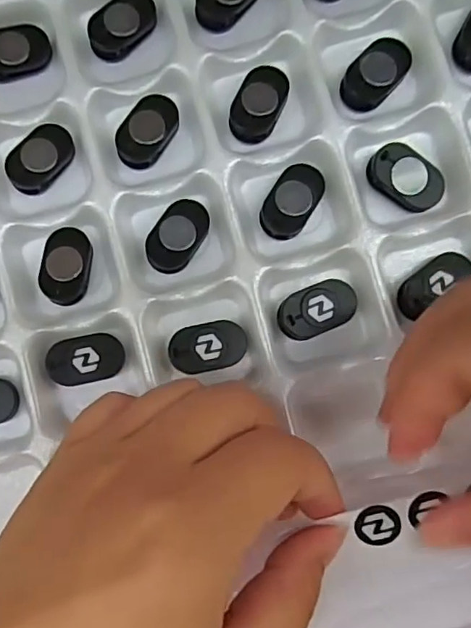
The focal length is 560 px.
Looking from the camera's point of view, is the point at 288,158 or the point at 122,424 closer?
the point at 122,424

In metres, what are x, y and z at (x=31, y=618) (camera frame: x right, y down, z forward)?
(-0.047, 0.070, 0.121)

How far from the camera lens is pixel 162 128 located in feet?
0.71

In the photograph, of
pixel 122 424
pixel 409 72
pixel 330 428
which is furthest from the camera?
pixel 409 72

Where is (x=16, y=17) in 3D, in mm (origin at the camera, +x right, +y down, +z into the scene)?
(-86, -115, 223)

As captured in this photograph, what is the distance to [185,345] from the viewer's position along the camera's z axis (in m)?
0.21

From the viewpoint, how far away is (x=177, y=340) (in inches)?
8.09

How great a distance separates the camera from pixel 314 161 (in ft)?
0.72

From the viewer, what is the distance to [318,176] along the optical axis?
21.8cm

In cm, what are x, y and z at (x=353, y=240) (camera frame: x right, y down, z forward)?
(4.3, -2.6, 21.0)

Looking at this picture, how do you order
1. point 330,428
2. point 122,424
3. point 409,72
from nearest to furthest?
1. point 122,424
2. point 330,428
3. point 409,72

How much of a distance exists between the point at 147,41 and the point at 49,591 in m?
0.20

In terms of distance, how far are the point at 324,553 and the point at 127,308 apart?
0.11 meters

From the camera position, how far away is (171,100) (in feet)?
0.72

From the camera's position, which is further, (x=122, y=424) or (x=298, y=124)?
(x=298, y=124)

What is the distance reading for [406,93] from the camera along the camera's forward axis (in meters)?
0.23

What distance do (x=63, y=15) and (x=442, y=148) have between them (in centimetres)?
15.4

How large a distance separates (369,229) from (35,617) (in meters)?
0.16

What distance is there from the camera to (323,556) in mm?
161

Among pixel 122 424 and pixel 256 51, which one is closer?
pixel 122 424

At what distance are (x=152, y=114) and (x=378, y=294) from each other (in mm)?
108

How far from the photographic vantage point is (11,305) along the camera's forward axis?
20.7 centimetres

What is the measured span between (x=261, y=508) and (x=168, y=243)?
0.11m
